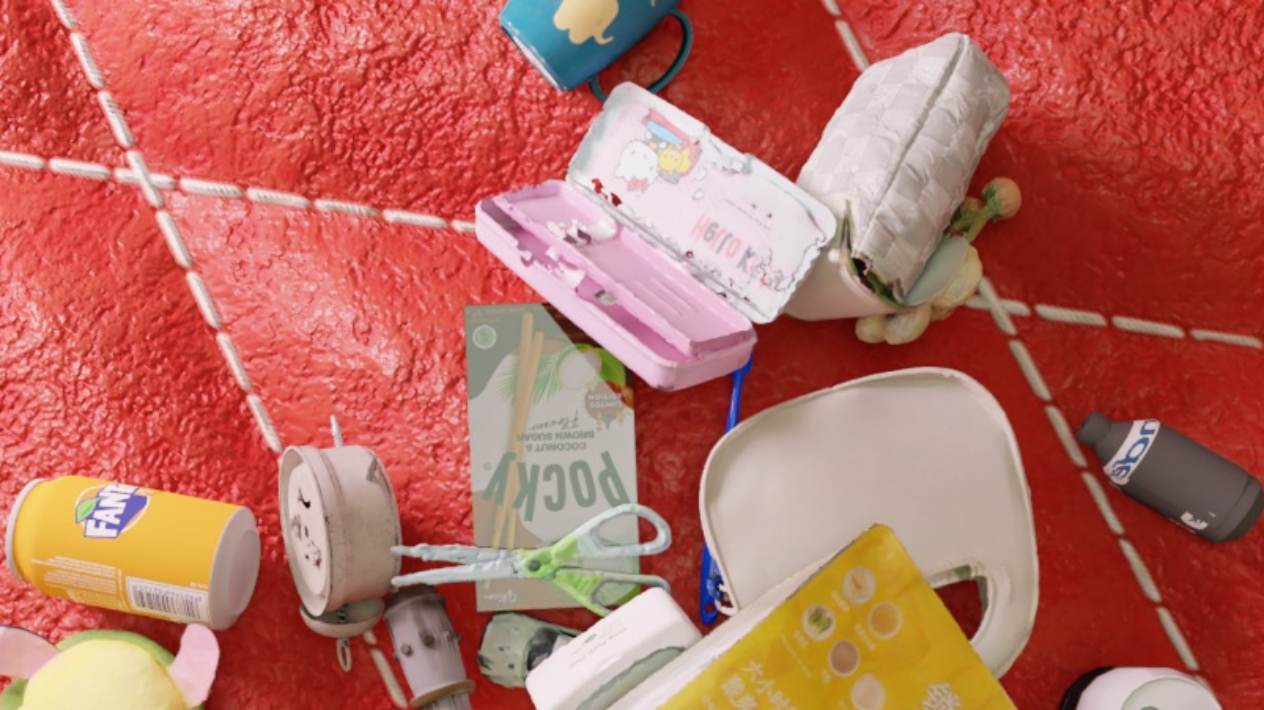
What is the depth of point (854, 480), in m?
0.809
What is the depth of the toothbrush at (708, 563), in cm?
90.7
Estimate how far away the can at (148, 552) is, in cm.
91.2
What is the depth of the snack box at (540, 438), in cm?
89.3
